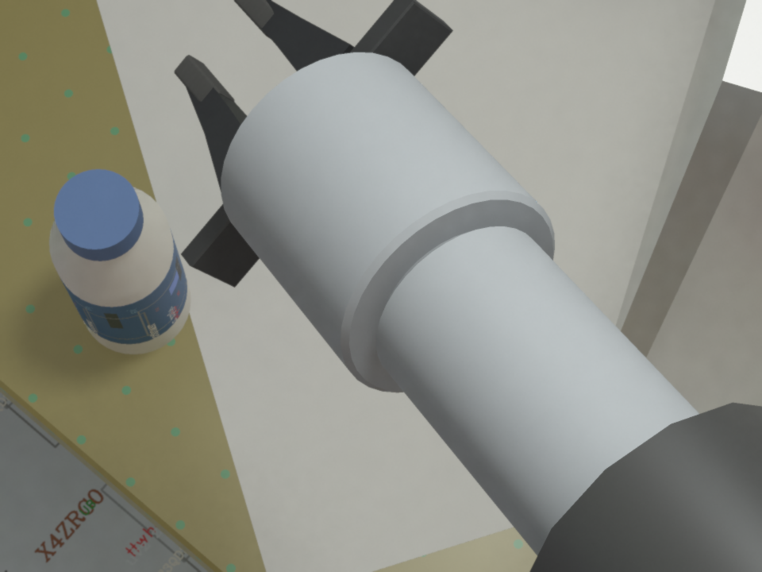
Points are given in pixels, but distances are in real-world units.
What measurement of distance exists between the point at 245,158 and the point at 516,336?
8.9 cm

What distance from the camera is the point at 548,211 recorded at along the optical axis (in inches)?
30.87

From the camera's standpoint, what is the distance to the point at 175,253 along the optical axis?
0.718m

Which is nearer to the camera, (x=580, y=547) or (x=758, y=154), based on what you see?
(x=580, y=547)

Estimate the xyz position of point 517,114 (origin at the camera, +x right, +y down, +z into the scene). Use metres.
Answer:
(0.057, -0.072, 0.797)

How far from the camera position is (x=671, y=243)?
0.578 metres

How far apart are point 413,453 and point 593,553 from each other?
397 mm

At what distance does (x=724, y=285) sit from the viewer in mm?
761

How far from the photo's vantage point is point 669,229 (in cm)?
56.8

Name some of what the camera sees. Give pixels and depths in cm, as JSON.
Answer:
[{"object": "bottle", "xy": [119, 262], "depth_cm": 68.2}]

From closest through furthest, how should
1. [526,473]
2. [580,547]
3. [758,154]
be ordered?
1. [580,547]
2. [526,473]
3. [758,154]

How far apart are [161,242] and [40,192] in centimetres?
11.3

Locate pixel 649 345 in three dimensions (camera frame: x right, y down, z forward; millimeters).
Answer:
(95, 21, 676)

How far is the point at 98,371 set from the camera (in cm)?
76.4

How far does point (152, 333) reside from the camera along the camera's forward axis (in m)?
0.746

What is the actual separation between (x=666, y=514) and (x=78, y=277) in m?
0.377

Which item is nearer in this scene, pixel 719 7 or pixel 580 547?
pixel 580 547

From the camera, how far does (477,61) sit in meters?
0.805
